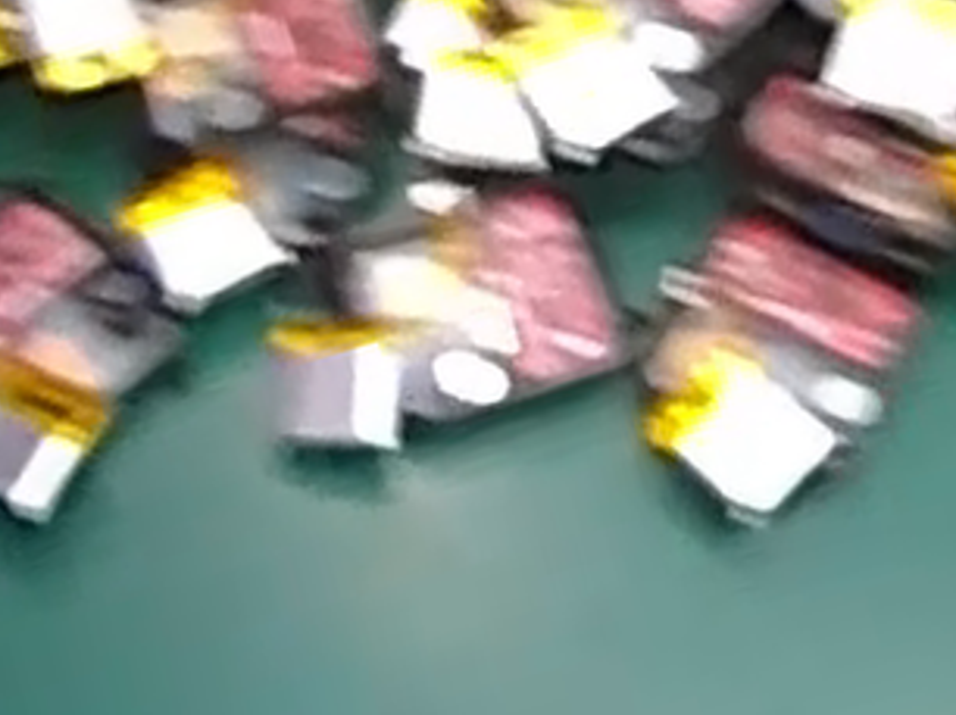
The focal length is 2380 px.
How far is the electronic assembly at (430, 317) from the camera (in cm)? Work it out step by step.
Edge pixels: (273, 333), (631, 333)
Physical size ≈ 5.8 cm
Apparent size = 631 − 273 = 358 px
Depth = focal length × physical size / apparent size = 2380 × 5.8 / 358 = 38.6 cm
